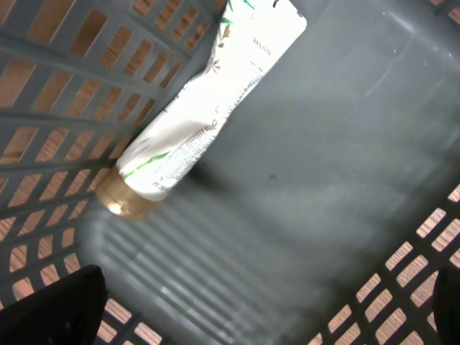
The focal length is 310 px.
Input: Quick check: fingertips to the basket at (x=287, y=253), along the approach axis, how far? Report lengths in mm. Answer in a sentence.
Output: The basket is 150 millimetres ahead.
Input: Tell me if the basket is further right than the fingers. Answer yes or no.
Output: yes
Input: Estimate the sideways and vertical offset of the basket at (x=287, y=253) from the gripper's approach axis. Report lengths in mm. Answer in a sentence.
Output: Shift 22 millimetres right and 117 millimetres down.
